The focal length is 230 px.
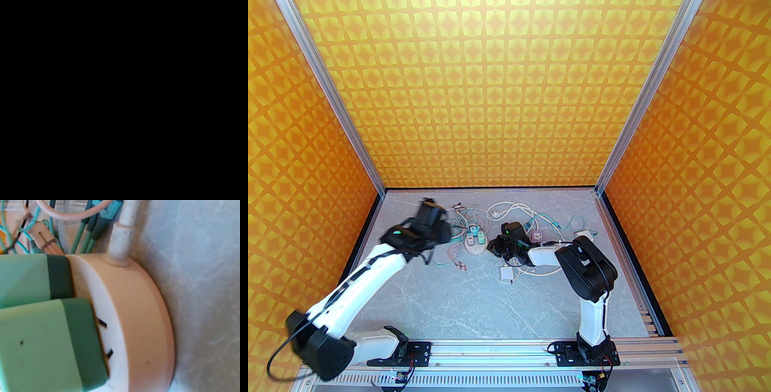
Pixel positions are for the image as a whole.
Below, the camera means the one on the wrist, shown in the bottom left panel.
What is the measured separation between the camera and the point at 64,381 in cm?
8.3

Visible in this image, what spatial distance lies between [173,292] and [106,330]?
0.034 meters

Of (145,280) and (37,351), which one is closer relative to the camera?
(37,351)

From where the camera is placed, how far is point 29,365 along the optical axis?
7.8 centimetres

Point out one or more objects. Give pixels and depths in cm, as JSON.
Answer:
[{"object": "socket", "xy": [138, 331], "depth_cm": 8.8}]

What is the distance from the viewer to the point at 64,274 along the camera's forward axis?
0.353 ft

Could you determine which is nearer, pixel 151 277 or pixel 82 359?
pixel 82 359

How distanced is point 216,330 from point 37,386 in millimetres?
72

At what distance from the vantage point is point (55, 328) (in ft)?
0.285

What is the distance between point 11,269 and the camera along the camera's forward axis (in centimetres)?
9.5

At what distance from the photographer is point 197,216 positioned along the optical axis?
0.085 meters

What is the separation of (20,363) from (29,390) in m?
0.011

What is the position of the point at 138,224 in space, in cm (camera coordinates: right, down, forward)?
(1.0, -3.7, 11.4)

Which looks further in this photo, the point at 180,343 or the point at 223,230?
the point at 180,343

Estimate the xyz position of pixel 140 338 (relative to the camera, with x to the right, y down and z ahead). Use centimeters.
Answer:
(0.8, 1.6, 8.8)

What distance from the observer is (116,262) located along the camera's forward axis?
0.102 m

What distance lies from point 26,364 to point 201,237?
84mm

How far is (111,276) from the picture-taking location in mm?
96
